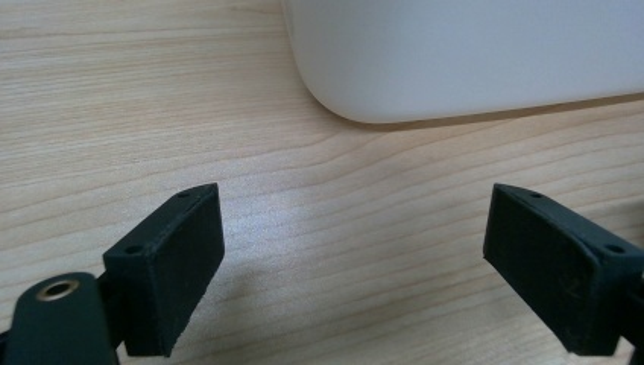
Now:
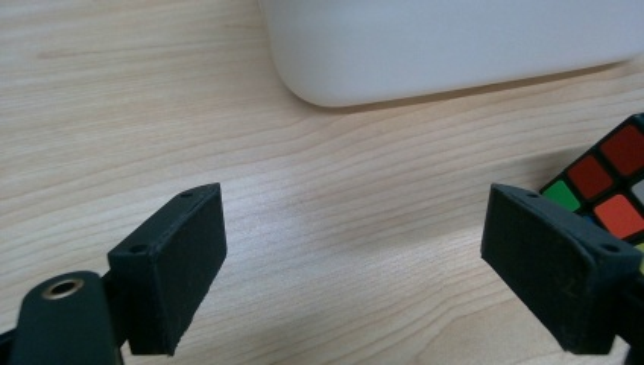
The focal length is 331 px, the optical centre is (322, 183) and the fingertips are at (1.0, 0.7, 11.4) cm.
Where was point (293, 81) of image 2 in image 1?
[321, 87]
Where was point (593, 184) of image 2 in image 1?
out of view
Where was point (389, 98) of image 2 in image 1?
[439, 115]
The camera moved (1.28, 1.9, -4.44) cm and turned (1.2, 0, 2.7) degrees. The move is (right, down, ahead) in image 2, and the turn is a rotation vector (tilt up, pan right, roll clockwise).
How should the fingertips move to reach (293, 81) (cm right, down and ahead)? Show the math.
In image 1: (321, 87)
Lens distortion: small
With the camera's turn undone = (321, 87) rotated by (-1.2, 0, -2.7) degrees = (317, 95)
Disparity in x = 317 − 293 = 24 px
Pixels from centre = 317 − 322 = -5 px
Depth = (focal length × move right − pixels from centre × move ahead) / disparity = (331 × 1.28 − (-5) × (-4.44)) / 24 = (423.68 − 22.2) / 24 = 401.48 / 24 = 16.7 cm
Right of the camera = (x − centre x) × depth / focal length = (293 − 322) × 16.7 / 331 = -1.5 cm
Down from the camera = (y − centre y) × depth / focal length = (81 − 183) × 16.7 / 331 = -5.1 cm
From the fingertips = (right, down, depth) − fingertips = (-1.5, -5.1, 16.7) − (1.0, 0.7, 11.4) = (-2.5, -5.8, 5.3) cm
Is that point where the fingertips would close? no
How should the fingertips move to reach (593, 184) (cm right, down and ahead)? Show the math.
In image 1: out of view, so can't triangulate
Depth by eye ≈ 13.5 cm
Right of the camera ≈ 11.2 cm
Down from the camera ≈ 0.1 cm
From the fingertips = (right, down, depth) − fingertips = (11.2, 0.1, 13.5) − (1.0, 0.7, 11.4) = (10.2, -0.6, 2.1) cm
Is that point where the fingertips would close? no
